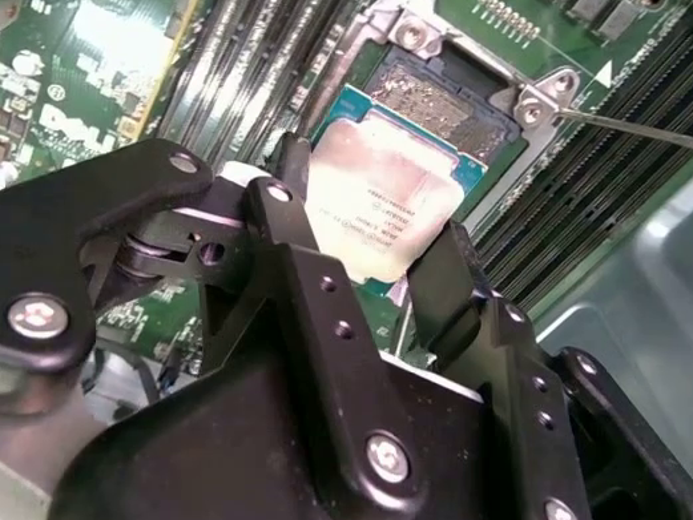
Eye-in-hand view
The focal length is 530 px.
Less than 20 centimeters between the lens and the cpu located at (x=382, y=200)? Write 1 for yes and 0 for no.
1
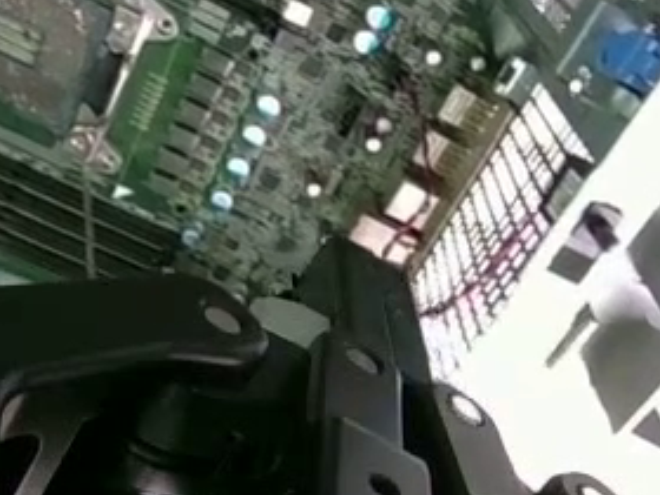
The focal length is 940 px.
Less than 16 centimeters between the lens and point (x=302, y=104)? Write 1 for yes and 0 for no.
0
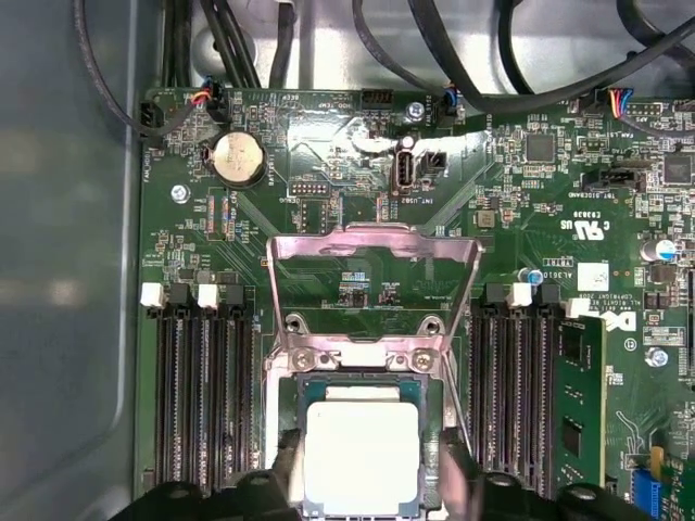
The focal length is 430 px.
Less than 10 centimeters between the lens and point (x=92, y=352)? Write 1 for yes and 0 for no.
0
